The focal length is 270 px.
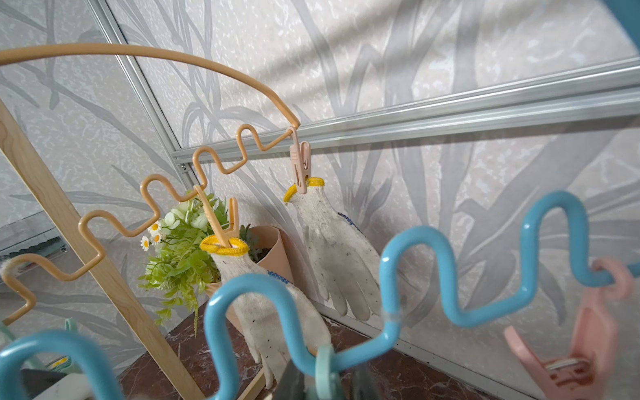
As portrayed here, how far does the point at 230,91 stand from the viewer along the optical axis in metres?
0.526

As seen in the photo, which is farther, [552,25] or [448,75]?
[448,75]

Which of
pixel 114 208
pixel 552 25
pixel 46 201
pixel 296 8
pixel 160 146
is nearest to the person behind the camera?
pixel 552 25

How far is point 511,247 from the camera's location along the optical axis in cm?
31.4

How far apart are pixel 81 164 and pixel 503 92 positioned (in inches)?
33.09

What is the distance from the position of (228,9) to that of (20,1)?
0.514 meters

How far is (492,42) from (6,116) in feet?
1.526

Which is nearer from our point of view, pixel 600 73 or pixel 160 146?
pixel 600 73

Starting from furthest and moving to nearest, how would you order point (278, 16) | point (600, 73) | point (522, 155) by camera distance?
point (278, 16)
point (522, 155)
point (600, 73)

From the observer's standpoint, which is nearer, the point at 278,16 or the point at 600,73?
the point at 600,73

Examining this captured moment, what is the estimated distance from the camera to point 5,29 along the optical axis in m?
0.580

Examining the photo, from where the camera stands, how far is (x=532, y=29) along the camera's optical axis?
8.86 inches

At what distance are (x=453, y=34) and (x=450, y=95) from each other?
5.2 cm

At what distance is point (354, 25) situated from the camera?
12.54 inches

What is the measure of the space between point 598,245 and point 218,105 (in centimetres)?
61.4

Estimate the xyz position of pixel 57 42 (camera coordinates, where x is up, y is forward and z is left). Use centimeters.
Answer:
(32.3, 63.1, 58.0)

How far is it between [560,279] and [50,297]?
960 mm

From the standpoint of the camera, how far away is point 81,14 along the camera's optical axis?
65.7cm

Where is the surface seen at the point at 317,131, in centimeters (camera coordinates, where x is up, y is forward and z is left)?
(8.8, 38.9, 0.3)

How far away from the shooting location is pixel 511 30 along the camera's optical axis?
9.18 inches

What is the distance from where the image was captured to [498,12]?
0.234 metres

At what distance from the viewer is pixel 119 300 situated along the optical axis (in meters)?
0.350

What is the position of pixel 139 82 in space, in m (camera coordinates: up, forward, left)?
(0.275, 0.718, 0.457)
